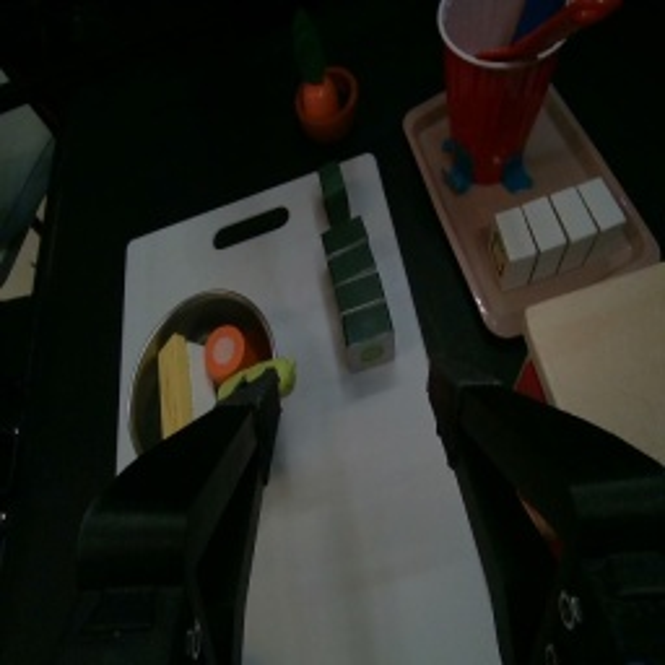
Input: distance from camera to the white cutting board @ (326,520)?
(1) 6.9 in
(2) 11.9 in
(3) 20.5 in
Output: 2
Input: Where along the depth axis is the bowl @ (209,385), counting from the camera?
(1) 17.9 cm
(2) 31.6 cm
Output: 2
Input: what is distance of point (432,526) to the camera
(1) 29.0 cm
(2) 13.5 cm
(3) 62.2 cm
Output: 1
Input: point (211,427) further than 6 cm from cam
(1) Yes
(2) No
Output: 1
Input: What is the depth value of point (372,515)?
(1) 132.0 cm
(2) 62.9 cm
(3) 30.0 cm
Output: 3
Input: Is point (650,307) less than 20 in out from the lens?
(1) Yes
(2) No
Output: 1
